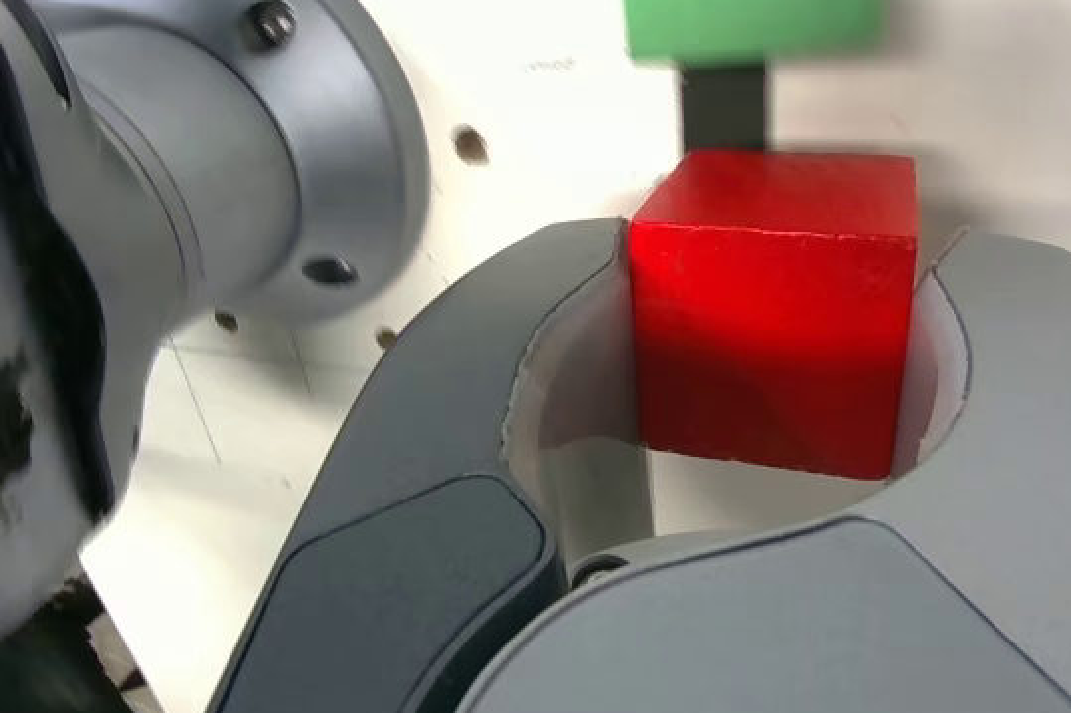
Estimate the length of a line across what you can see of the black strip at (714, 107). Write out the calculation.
True span: about 1.9 cm
Opposite edges: (680, 109), (767, 104)
Span in pixels = sqrt((767 - 680)^2 + (109 - 104)^2) = 87 px
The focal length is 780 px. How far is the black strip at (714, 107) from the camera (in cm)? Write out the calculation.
Depth = focal length * true span / span in pixels = 780 * 1.9 / 87 = 17.0 cm
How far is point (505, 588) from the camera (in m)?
0.065
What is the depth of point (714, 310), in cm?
11.1
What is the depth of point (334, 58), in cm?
17.3
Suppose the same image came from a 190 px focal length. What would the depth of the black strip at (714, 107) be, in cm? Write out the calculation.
Depth = focal length * true span / span in pixels = 190 * 1.9 / 87 = 4.1 cm
